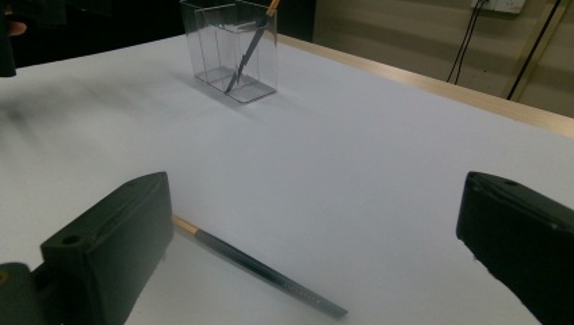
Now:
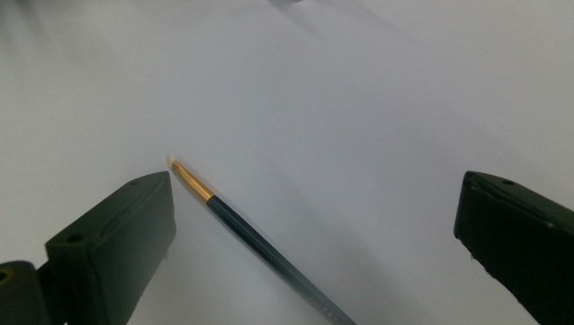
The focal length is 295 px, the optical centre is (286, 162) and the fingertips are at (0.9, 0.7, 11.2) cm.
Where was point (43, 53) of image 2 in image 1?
[39, 156]
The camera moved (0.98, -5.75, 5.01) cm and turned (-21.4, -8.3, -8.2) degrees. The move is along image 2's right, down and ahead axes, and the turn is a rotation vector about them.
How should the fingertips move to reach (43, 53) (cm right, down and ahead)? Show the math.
Match in image 1: (39, 156)
Lens distortion: small
Corrected for the turn = (39, 156) rotated by (21.4, 8.3, 8.2) degrees = (96, 13)
Disparity in x = 96 - 43 = 53 px
Pixels from centre = 96 - 286 = -190 px
Depth = (focal length * move right - pixels from centre * move ahead) / disparity = (295 * 0.98 - (-190) * 5.01) / 53 = (289.1 - (-951.9)) / 53 = 1241 / 53 = 23.4 cm
Right of the camera = (x - centre x) * depth / focal length = (43 - 286) * 23.4 / 295 = -19.3 cm
Down from the camera = (y - centre y) * depth / focal length = (53 - 162) * 23.4 / 295 = -8.6 cm
From the fingertips = (right, down, depth) - fingertips = (-19.3, -8.6, 23.4) - (0.9, 0.7, 11.2) = (-20.2, -9.3, 12.2) cm
Between the fingers? no
